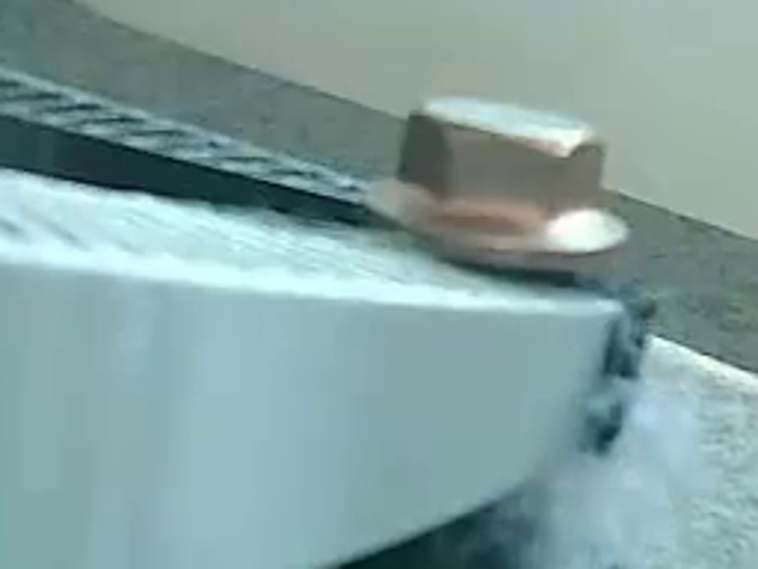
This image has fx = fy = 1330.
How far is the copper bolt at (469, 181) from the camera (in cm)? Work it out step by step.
Actual size: about 1.7 cm
Endpoints: (397, 171), (603, 200)
Size in pixels = sqrt((603 - 397)^2 + (200 - 171)^2) = 208 px
Depth = focal length * actual size / size in pixels = 1330 * 1.7 / 208 = 10.9 cm
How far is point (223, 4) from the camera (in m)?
0.65
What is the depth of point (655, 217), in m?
0.54
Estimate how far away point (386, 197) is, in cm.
10.7
